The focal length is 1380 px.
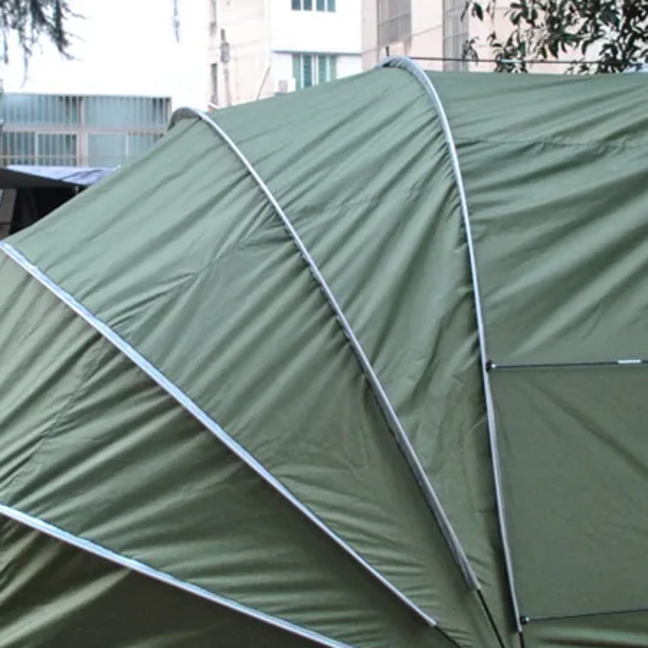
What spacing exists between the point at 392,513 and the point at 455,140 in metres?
1.51

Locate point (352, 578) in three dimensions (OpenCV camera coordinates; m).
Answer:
(0.10, 0.88, 4.79)

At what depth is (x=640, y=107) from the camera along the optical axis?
5666 mm

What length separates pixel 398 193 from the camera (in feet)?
17.2

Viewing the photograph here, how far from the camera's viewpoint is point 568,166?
5447mm

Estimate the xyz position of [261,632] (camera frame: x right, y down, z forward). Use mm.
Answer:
(-214, 1052, 4730)

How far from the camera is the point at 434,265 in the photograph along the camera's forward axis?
513 centimetres

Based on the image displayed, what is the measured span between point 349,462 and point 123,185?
162 centimetres

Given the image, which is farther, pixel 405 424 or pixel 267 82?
pixel 267 82

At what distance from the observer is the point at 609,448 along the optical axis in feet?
16.7

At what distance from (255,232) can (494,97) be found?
1.24 meters

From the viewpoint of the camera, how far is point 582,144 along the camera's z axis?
550cm

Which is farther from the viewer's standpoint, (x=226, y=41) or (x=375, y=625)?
(x=226, y=41)

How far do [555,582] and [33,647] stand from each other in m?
1.84

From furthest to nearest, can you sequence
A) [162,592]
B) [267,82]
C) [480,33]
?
1. [267,82]
2. [480,33]
3. [162,592]

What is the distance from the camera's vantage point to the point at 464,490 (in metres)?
4.91

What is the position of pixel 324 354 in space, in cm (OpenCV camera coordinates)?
(0, 11, 495)

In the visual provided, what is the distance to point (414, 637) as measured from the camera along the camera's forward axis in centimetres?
481

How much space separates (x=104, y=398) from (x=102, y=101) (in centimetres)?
2231

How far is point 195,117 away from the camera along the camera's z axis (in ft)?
19.0

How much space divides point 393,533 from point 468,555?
28 cm

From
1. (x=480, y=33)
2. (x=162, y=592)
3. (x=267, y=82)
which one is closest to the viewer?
(x=162, y=592)

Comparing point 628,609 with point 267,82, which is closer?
point 628,609
